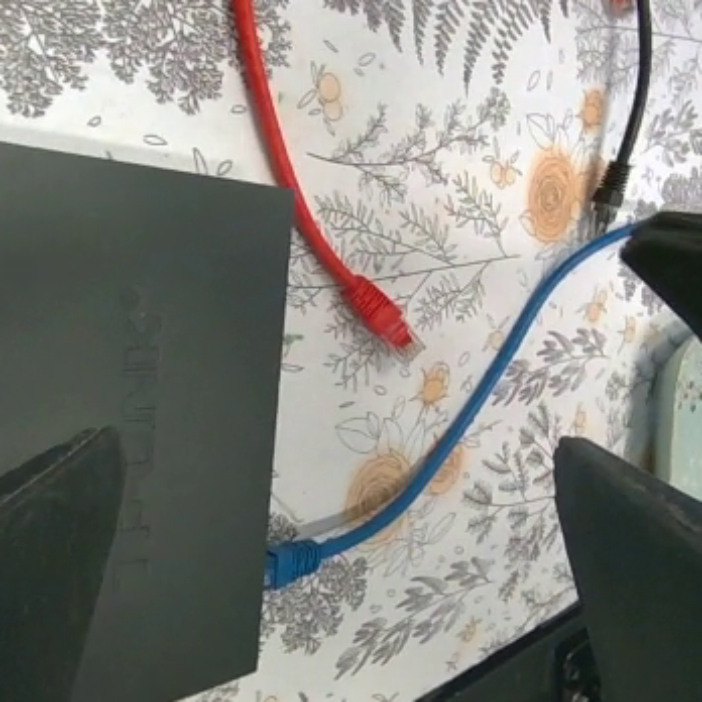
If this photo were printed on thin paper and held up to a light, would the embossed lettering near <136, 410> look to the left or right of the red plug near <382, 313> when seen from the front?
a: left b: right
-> a
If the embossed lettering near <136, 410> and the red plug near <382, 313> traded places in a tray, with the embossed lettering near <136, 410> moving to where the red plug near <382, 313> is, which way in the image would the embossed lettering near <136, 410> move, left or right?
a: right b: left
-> a
